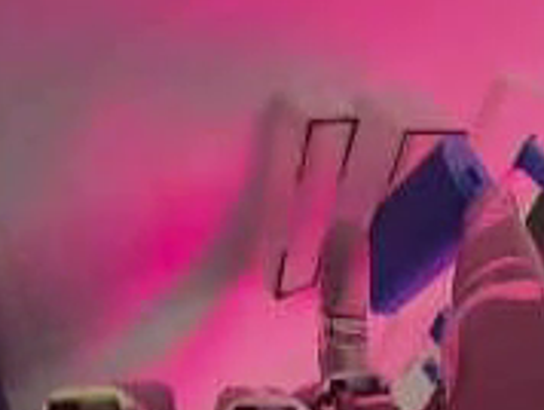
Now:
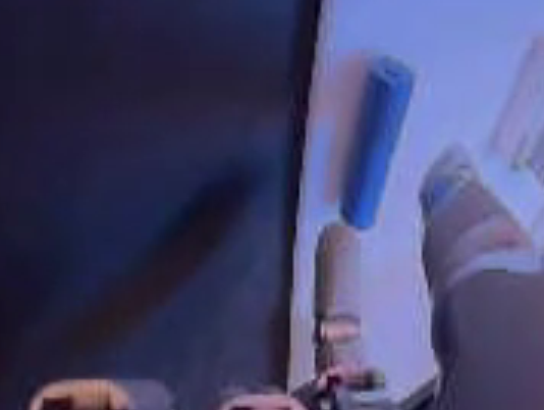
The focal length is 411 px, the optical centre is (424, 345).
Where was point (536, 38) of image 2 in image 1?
[270, 108]
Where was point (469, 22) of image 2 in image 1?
[99, 112]
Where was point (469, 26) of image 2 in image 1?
[102, 116]
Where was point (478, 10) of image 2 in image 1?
[112, 87]
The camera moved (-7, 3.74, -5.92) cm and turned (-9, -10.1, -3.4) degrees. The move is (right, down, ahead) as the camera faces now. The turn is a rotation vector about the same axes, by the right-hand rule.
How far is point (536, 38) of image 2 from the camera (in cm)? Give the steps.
In image 1: (270, 108)
Lens distortion: too large to triangulate
Depth by eye: about 15.8 cm
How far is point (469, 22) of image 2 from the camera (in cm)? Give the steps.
In image 1: (99, 112)
Lens distortion: too large to triangulate
Depth by eye: about 12.9 cm
